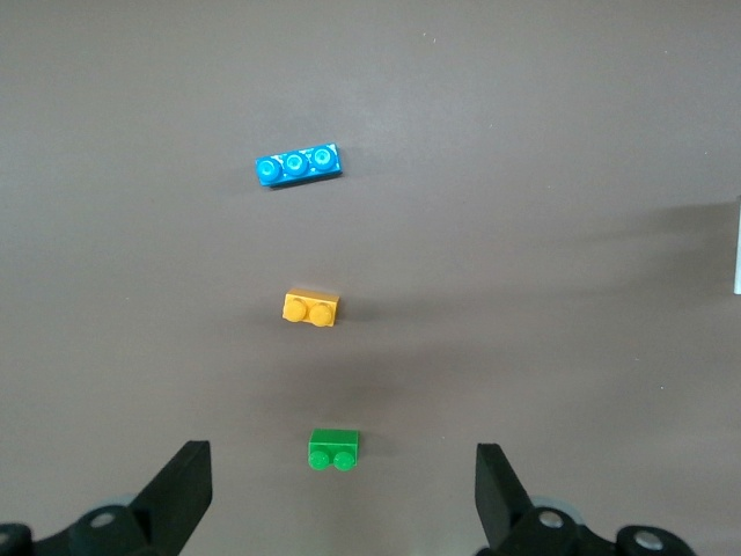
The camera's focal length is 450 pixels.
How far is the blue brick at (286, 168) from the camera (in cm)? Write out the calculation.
Real span ~ 9.4 cm
Opposite edges: (257, 174), (339, 158)
Span in pixels = sqrt((339 - 257)**2 + (174 - 158)**2) = 84 px
Depth = focal length * real span / span in pixels = 450 * 9.4 / 84 = 50.4 cm
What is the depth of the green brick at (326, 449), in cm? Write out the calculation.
Real span ~ 6.3 cm
Opposite edges: (308, 448), (356, 451)
Span in pixels = sqrt((356 - 308)**2 + (451 - 448)**2) = 48 px
Depth = focal length * real span / span in pixels = 450 * 6.3 / 48 = 59.1 cm
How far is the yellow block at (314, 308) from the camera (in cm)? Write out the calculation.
Real span ~ 6.1 cm
Opposite edges: (285, 303), (335, 312)
Span in pixels = sqrt((335 - 285)**2 + (312 - 303)**2) = 51 px
Depth = focal length * real span / span in pixels = 450 * 6.1 / 51 = 53.8 cm
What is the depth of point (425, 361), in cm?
59.9
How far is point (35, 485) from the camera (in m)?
0.632
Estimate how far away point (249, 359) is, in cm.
59.8
